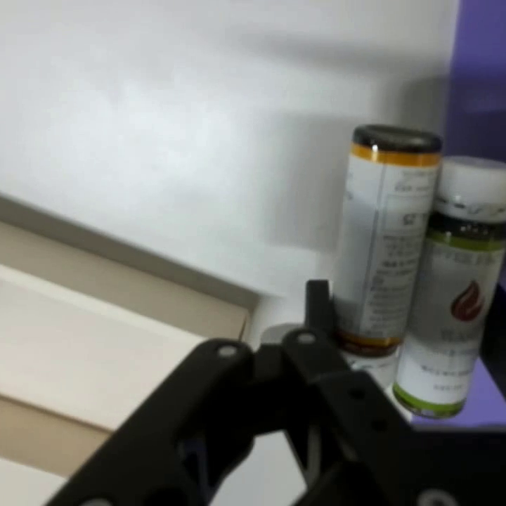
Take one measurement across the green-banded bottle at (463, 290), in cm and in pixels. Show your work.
True size ~ 2.2 cm
Endpoints: (416, 280), (492, 296)
Size in the image = sqrt((492 - 416)**2 + (296 - 280)**2) = 78 px
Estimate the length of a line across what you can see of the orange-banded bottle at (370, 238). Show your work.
True size ~ 2.3 cm
Endpoints: (338, 233), (421, 247)
Size in the image = sqrt((421 - 338)**2 + (247 - 233)**2) = 84 px
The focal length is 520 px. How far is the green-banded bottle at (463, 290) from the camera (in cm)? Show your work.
Depth = focal length * true size / size in the image = 520 * 2.2 / 78 = 14.7 cm
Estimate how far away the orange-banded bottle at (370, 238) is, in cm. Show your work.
Depth = focal length * true size / size in the image = 520 * 2.3 / 84 = 14.2 cm
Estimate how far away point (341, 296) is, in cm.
14.9
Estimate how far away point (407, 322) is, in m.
0.156
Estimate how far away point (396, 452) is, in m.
0.079
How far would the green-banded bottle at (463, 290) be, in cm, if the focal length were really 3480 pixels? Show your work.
Depth = focal length * true size / size in the image = 3480 * 2.2 / 78 = 98.2 cm
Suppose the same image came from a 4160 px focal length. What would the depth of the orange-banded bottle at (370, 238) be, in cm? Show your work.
Depth = focal length * true size / size in the image = 4160 * 2.3 / 84 = 113.9 cm
